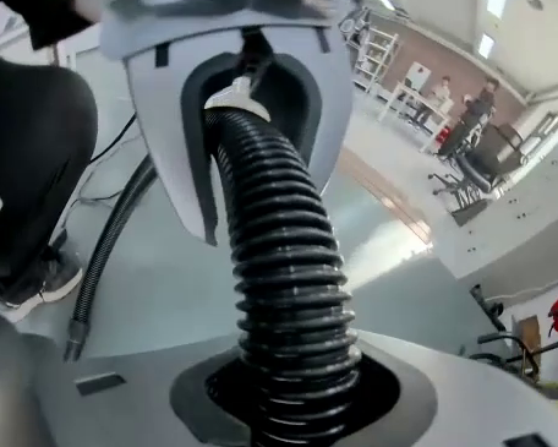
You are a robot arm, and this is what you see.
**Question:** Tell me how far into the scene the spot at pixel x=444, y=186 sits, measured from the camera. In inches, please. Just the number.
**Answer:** 74.7

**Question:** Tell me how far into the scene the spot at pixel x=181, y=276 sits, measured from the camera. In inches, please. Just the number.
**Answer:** 16.5

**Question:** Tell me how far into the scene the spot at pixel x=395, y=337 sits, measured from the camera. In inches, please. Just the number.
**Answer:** 15.8

